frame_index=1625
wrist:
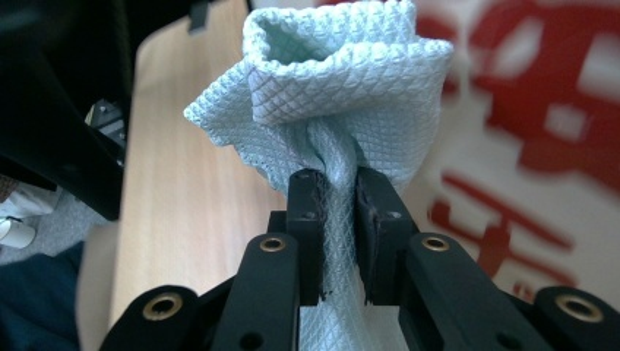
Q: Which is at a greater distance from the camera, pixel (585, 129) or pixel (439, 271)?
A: Pixel (585, 129).
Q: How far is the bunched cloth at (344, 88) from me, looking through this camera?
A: ~0.077 metres.
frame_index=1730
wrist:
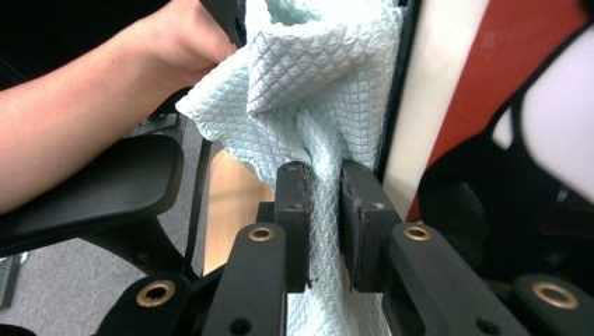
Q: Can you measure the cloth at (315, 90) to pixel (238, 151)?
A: ~0.040 metres.
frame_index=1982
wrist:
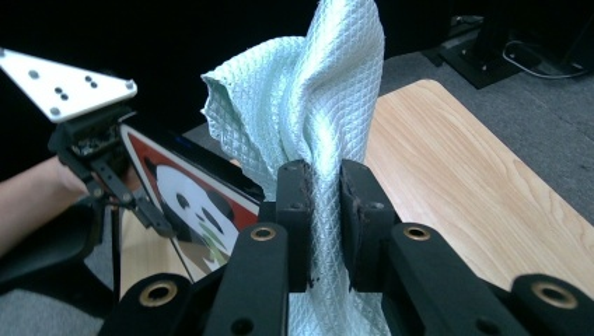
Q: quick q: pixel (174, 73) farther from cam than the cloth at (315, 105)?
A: Yes.
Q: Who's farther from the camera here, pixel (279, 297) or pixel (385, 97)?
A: Pixel (385, 97).
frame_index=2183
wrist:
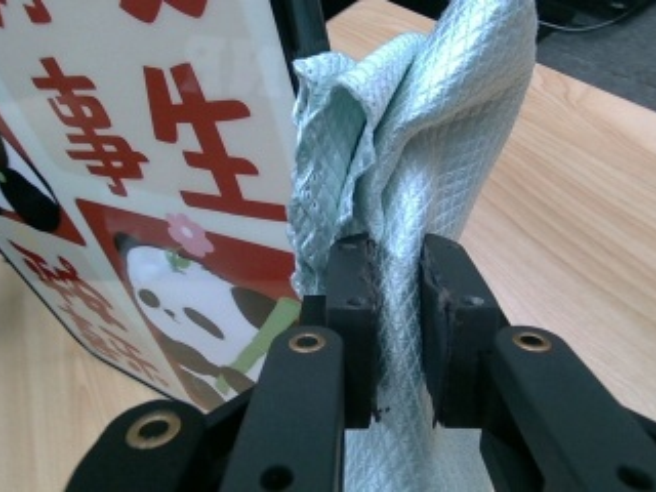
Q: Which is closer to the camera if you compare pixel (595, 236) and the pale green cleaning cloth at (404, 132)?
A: The pale green cleaning cloth at (404, 132).
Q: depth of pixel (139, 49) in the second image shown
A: ~0.207 metres.
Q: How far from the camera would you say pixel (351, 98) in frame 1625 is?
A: ~0.080 metres.
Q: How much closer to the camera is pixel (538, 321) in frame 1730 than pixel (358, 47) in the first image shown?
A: 0.024 metres.
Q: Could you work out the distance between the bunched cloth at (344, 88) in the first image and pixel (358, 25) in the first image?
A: ~0.019 metres.
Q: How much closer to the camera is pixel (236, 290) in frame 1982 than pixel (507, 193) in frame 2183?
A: 0.263 metres.
